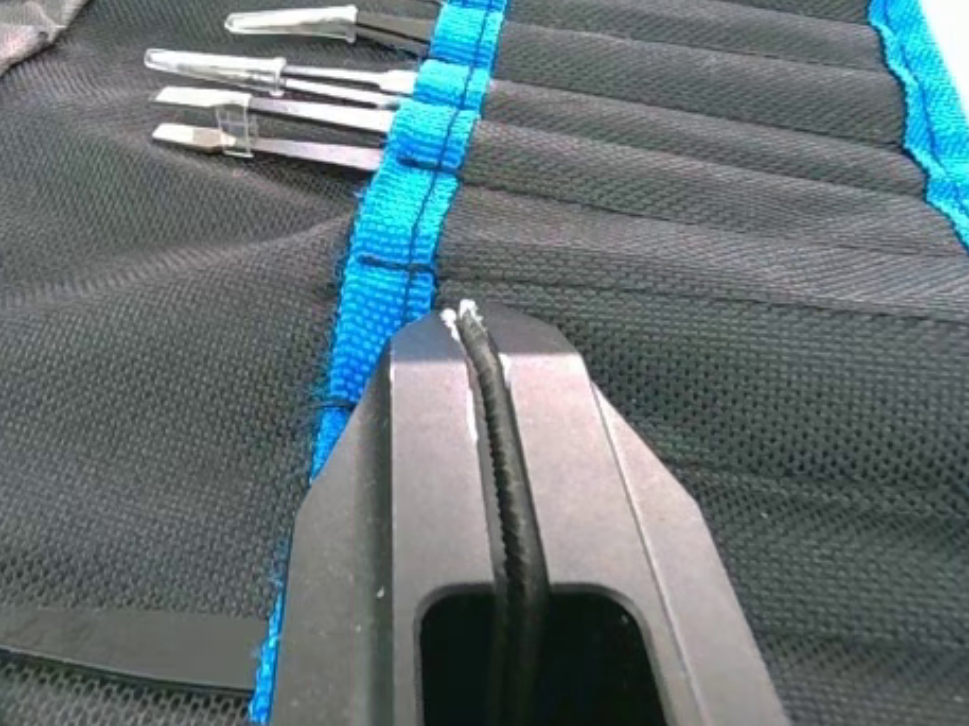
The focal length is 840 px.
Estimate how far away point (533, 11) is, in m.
0.152
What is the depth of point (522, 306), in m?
0.103
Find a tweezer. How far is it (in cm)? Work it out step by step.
Pixel: (348, 24)
Edges: (243, 12), (428, 36)
Span in the image = √((428 − 243)² + (36 − 12)²) = 187 px
Physical span ≈ 3.7 cm
Distance from the camera = focal length × physical span ÷ span in the image = 840 × 3.7 ÷ 187 = 16.6 cm
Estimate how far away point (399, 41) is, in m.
0.160
